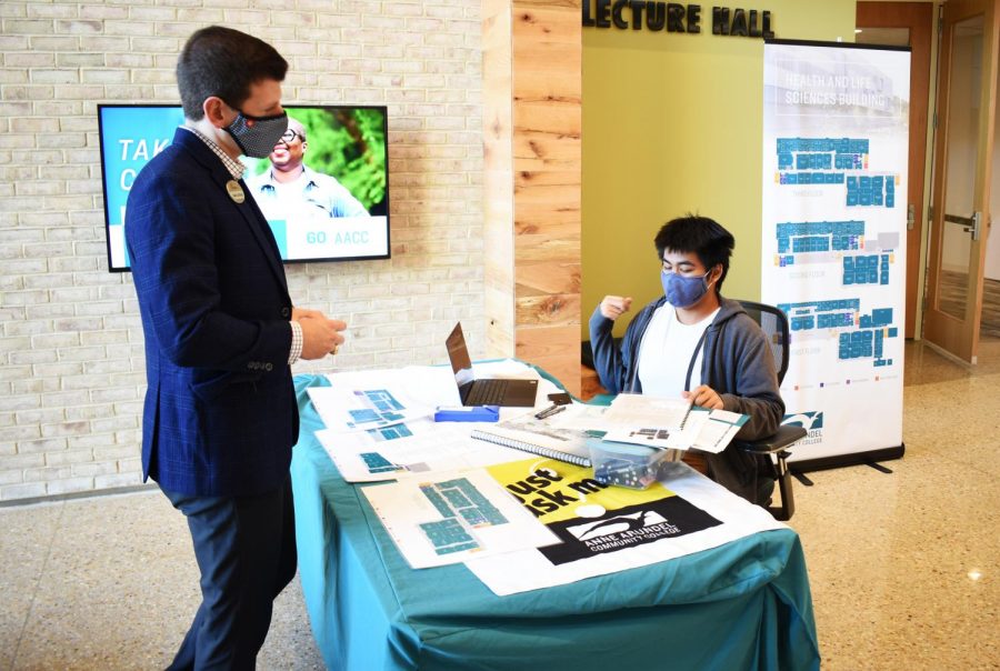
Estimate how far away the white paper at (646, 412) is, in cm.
222.1
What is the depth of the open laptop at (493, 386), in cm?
278.7
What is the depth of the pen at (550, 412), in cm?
250.3
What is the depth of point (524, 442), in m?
2.26
